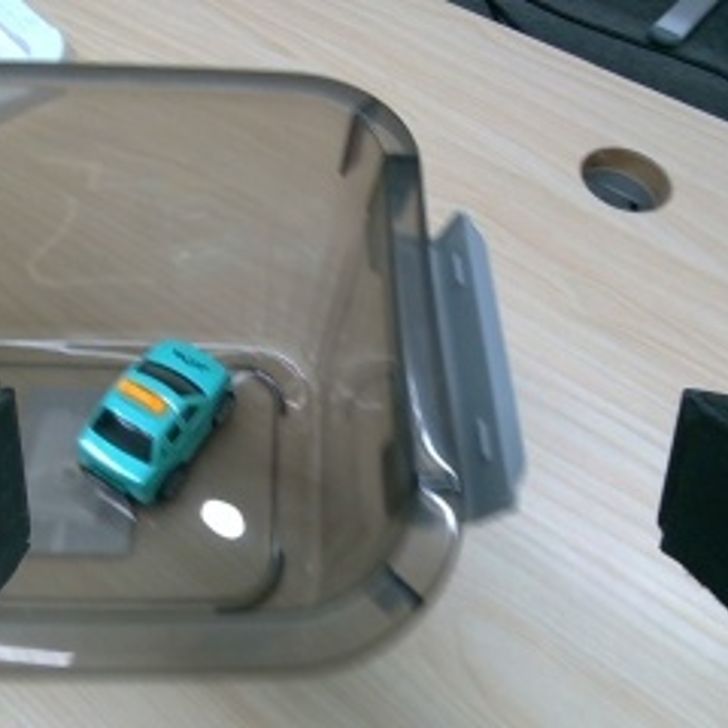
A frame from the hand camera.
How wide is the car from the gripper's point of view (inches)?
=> 1.6
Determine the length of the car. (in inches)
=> 2.6
